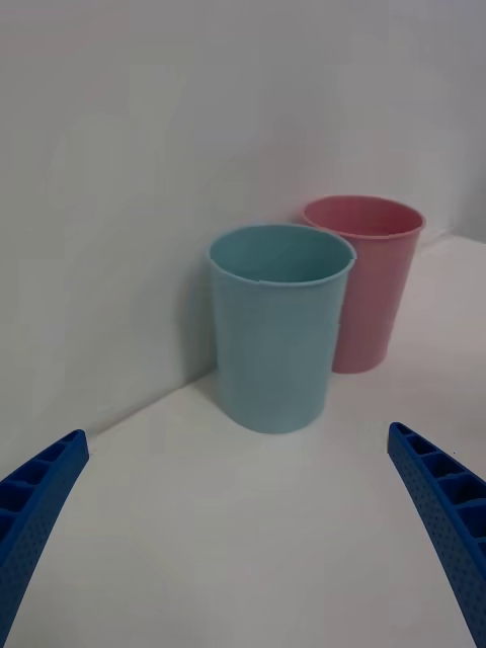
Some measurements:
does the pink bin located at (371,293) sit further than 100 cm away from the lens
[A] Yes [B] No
[B] No

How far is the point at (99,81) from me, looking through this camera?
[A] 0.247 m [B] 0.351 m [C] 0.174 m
[B] 0.351 m

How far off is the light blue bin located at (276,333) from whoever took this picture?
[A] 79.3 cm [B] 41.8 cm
[B] 41.8 cm

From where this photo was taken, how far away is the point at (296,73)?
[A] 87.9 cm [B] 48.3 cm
[B] 48.3 cm

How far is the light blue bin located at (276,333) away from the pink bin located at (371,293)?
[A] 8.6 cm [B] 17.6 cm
[B] 17.6 cm

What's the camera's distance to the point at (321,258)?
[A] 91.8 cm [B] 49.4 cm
[B] 49.4 cm

